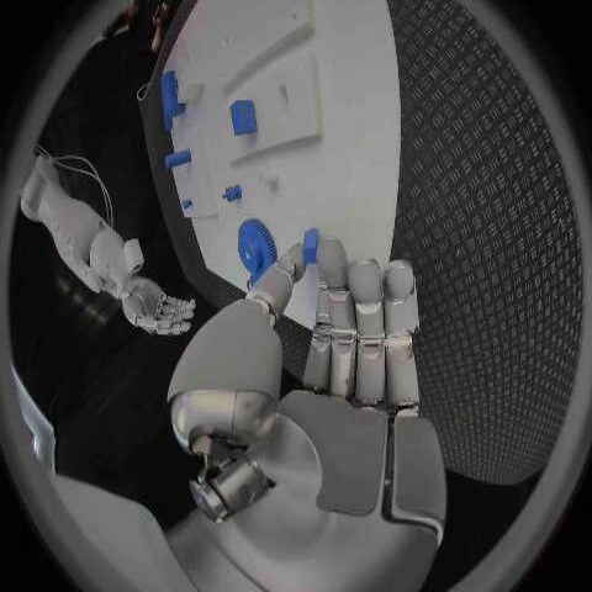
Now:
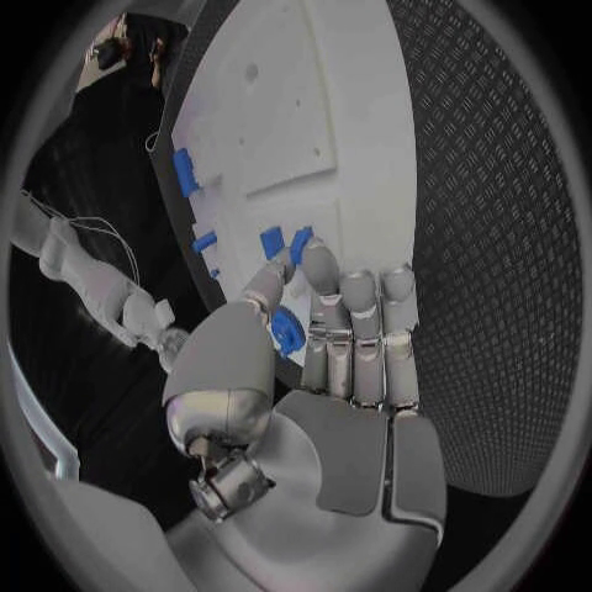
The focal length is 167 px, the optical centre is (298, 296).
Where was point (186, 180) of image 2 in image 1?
[169, 102]
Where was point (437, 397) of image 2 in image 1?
[443, 329]
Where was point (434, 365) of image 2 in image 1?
[441, 269]
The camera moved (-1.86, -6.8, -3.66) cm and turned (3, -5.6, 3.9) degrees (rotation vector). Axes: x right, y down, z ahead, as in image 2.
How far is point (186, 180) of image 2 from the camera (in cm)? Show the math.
Same point in image 1: (169, 102)
Lens distortion: too large to triangulate
Estimated depth ≈ 19.8 cm
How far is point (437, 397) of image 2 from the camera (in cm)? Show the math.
Same point in image 1: (443, 329)
Lens distortion: too large to triangulate
Estimated depth ≈ 12.7 cm
